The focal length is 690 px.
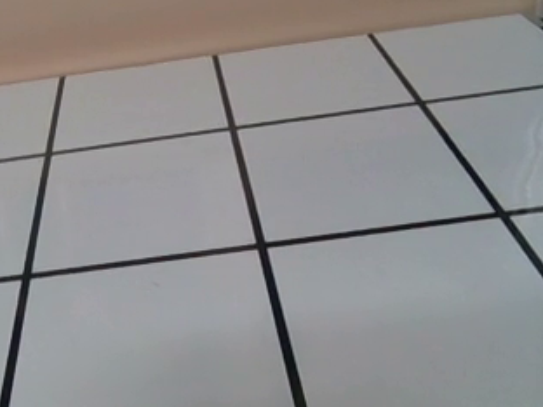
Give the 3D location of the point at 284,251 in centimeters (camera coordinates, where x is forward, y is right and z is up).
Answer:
(28.7, 0.5, -2.0)

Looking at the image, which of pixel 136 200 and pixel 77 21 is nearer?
pixel 136 200

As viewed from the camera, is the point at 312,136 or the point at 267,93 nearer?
the point at 312,136

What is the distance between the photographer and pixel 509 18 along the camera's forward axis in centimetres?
46.5

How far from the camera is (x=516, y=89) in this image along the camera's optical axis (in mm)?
388

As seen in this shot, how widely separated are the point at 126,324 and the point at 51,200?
98 mm

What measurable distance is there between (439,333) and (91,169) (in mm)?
189

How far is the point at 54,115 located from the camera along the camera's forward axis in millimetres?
395

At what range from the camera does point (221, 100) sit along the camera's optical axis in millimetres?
397

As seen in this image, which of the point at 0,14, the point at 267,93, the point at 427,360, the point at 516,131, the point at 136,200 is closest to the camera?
the point at 427,360

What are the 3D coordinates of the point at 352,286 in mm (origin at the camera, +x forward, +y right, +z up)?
(269, 30, -32)

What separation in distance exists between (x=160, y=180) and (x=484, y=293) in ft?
0.509

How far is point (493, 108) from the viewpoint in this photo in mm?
372

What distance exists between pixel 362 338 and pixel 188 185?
0.122 metres

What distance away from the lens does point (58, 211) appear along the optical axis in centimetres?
31.6

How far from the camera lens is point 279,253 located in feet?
0.938

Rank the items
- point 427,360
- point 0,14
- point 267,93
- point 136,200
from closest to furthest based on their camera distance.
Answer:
point 427,360, point 136,200, point 267,93, point 0,14

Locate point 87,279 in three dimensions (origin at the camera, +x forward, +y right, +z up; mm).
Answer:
(276, -76, -31)

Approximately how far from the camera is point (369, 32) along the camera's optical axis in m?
0.500

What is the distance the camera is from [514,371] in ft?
0.769

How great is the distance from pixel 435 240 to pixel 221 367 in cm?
10.6

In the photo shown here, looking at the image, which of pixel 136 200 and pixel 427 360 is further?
pixel 136 200

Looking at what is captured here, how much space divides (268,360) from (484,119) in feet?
0.624
